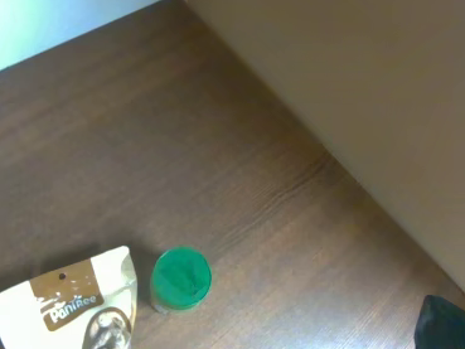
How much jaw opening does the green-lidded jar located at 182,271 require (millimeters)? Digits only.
65

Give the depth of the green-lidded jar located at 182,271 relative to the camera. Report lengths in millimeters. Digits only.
452

